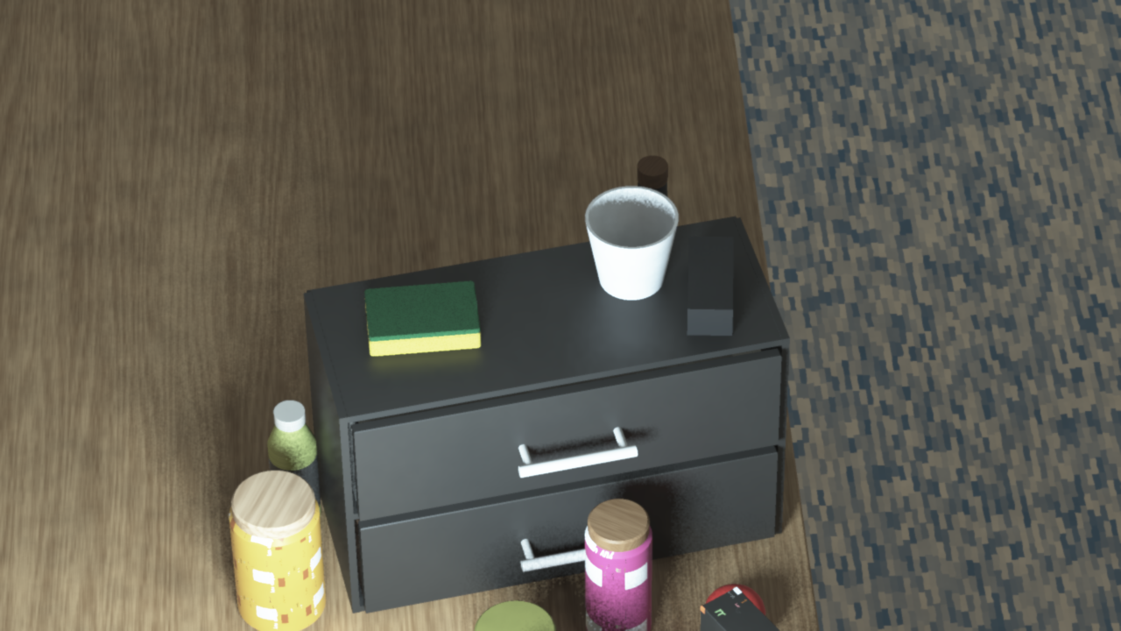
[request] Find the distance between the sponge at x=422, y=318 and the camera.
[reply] approximately 372 centimetres
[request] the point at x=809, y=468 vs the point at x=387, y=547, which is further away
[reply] the point at x=809, y=468
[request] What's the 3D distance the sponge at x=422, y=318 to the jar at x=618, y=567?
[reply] approximately 30 centimetres
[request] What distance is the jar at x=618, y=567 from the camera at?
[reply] approximately 372 centimetres
